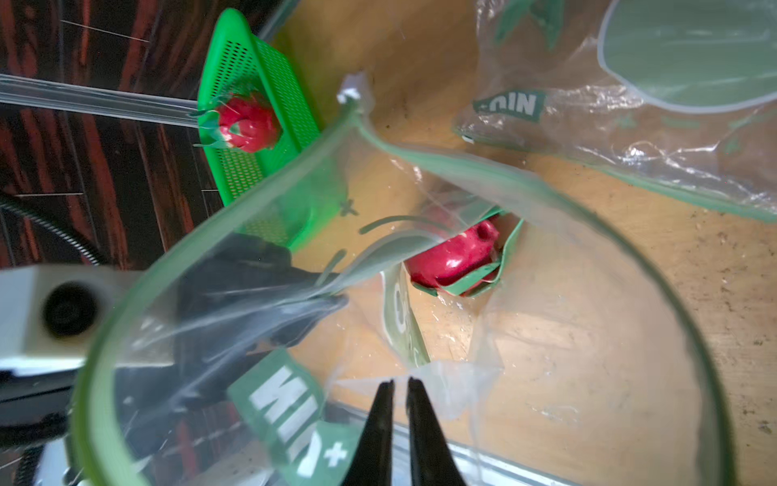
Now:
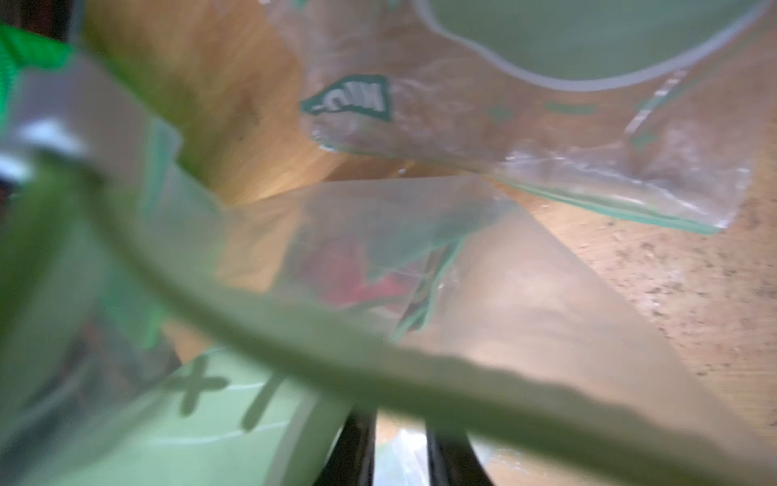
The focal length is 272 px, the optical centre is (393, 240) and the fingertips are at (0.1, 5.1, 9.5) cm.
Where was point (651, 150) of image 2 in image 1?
[735, 155]
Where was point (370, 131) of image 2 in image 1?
[513, 128]
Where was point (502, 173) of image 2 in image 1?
[615, 165]
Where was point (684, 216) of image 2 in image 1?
[753, 205]
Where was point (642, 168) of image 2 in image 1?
[725, 167]
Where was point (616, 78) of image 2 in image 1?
[717, 107]
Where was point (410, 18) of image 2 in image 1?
[576, 59]
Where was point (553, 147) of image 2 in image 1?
[661, 149]
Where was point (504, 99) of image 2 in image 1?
[632, 114]
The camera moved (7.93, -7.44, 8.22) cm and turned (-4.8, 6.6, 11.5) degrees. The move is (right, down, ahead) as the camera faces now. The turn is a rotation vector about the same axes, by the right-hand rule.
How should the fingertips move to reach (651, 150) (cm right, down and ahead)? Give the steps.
In image 1: (735, 155)
Lens distortion: small
Without the rotation = (735, 155) rotated by (4.8, -6.6, -11.5) degrees = (652, 83)
Shift in y = 83 - 150 = -67 px
Pixels from centre = 83 - 240 = -157 px
Depth = (focal length × move down - pixels from centre × move ahead) / shift = (272 × (-7.44) - (-157) × 8.22) / (-67) = (-2023.68 - (-1290.54)) / (-67) = -733.14 / (-67) = 10.9 cm
Right of the camera ≈ 10.4 cm
Down from the camera ≈ -3.4 cm
From the fingertips = (right, down, depth) - fingertips = (10.4, -3.4, 10.9) - (0.1, 5.1, 9.5) = (10.3, -8.5, 1.4) cm
Would closing now pinch that exact spot? no
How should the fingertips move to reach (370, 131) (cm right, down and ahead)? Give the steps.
In image 1: (513, 128)
Lens distortion: small
Without the rotation = (513, 128) rotated by (4.8, -6.6, -11.5) degrees = (455, 86)
Shift in x = 455 - 370 = 85 px
Pixels from centre = 455 - 393 = 62 px
Depth = (focal length × move right - pixels from centre × move ahead) / shift = (272 × 7.93 - 62 × 8.22) / 85 = (2156.96 - 509.64) / 85 = 1647.32 / 85 = 19.4 cm
Right of the camera ≈ -1.6 cm
Down from the camera ≈ -7.3 cm
From the fingertips = (right, down, depth) - fingertips = (-1.6, -7.3, 19.4) - (0.1, 5.1, 9.5) = (-1.7, -12.4, 9.9) cm
Would closing now pinch that exact spot? no
